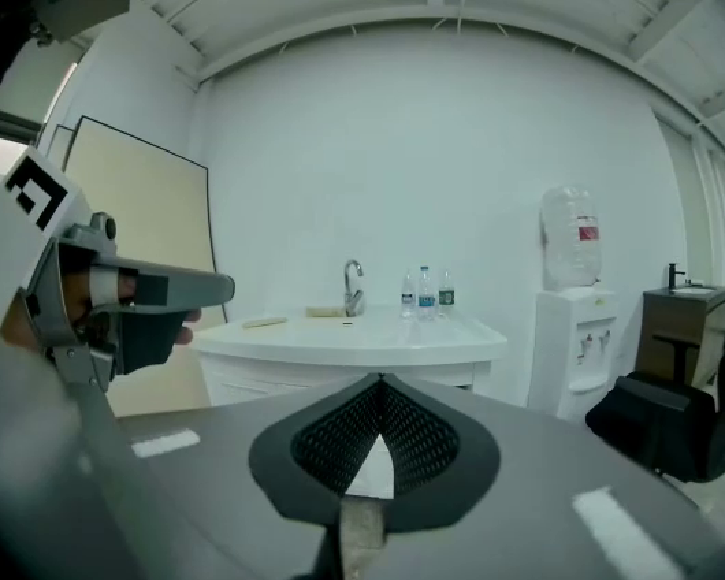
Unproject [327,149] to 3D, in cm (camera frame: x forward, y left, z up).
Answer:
(95.2, 19.9, 72.6)

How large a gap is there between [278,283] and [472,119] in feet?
4.39

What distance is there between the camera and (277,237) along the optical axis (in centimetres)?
105.9

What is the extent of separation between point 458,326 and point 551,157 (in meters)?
1.05

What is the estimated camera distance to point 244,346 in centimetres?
57.5

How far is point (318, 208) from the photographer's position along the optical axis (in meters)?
0.99

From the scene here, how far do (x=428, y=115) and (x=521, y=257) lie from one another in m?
0.86

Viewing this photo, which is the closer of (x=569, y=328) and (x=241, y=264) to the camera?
(x=569, y=328)

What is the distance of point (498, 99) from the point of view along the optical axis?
71.5cm

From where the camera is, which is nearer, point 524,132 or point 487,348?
point 487,348

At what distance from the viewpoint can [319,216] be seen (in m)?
1.00

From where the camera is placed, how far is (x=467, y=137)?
0.79 meters

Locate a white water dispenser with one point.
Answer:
(572, 272)

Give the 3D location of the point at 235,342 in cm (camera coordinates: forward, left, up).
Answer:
(58.4, 38.6, -16.0)

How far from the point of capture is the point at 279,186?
1.03 m

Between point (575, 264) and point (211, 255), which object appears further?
point (211, 255)

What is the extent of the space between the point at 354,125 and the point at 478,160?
2.163 ft

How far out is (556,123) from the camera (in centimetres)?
64.8
